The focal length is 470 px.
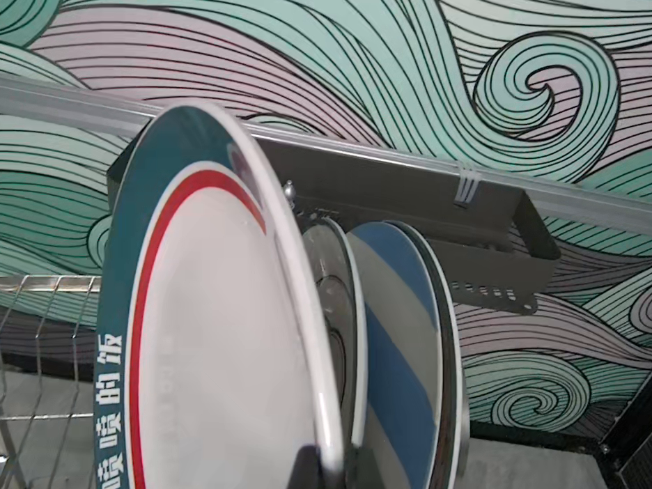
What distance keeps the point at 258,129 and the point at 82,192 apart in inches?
9.59

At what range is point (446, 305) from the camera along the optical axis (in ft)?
0.743

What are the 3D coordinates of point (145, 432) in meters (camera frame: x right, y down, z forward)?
(-0.075, 0.072, 0.204)

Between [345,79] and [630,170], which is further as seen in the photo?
[630,170]

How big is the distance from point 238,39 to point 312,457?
0.445 metres

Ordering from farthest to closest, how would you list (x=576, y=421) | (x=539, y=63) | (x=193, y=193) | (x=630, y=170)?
1. (x=576, y=421)
2. (x=630, y=170)
3. (x=539, y=63)
4. (x=193, y=193)

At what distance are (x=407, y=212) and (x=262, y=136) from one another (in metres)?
0.177

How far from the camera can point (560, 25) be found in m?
0.438

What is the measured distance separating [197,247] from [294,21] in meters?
0.342

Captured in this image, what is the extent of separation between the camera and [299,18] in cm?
44.5

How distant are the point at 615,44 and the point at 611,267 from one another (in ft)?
0.892

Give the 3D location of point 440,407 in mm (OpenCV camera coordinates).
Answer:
(50, 65, 208)

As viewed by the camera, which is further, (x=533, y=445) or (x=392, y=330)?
(x=533, y=445)

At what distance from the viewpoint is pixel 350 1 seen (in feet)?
1.425

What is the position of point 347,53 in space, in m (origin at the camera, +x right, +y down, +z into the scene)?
(0.023, -0.183, 0.463)

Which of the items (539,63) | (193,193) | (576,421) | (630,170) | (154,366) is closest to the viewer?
(193,193)

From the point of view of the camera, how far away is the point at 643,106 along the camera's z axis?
478 mm

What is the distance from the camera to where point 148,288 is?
0.203 m

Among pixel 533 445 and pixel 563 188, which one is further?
pixel 533 445

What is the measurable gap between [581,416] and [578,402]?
0.034m

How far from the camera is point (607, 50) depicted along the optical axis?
44.8cm

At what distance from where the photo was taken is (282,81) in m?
0.482

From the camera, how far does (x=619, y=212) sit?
1.724 ft
